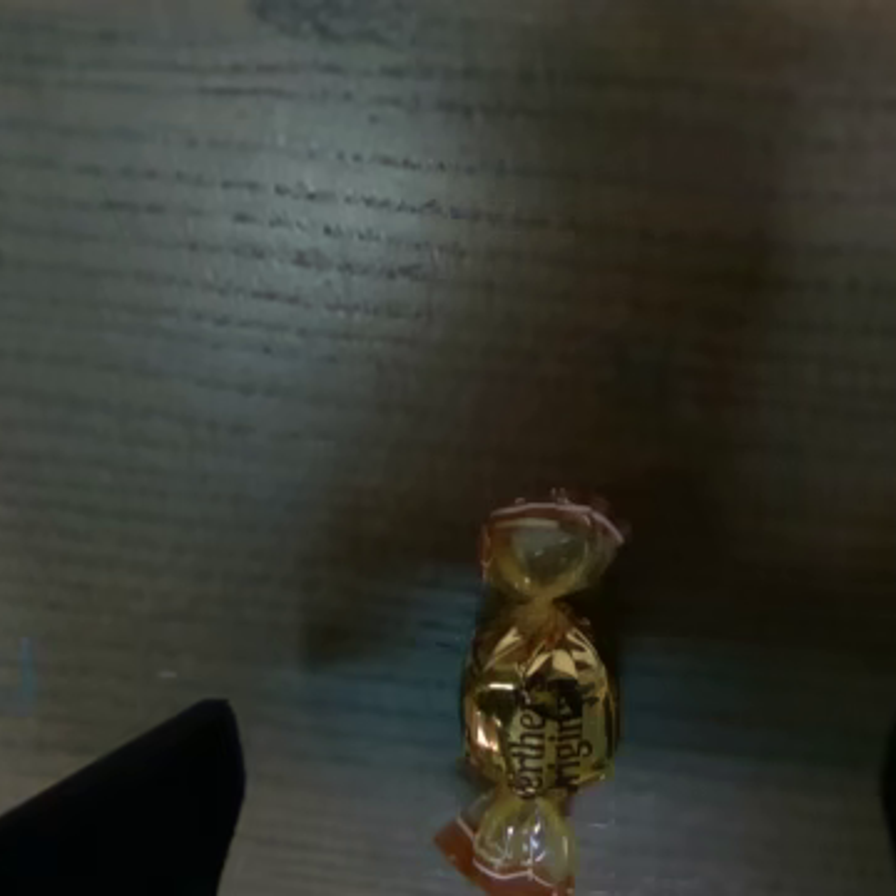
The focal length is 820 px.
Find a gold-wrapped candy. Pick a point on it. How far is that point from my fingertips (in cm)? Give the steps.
Where the fingertips would meet: at (572, 706), depth: about 9.9 cm
Gold-wrapped candy: at (538, 695), depth: about 10.1 cm
Ahead = object depth - fingertip depth = 10.1 - 9.9 = 0.2 cm
Right of the fingertips: about -0.4 cm
Down from the fingertips: about -0.1 cm
Distance = sqrt(ahead^2 + right^2 + down^2) = sqrt(0.2^2 + (-0.4)^2 + (-0.1)^2) = 0.5 cm
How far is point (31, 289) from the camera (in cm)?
10.4
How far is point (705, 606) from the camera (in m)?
0.111
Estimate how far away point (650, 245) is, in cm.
10.0
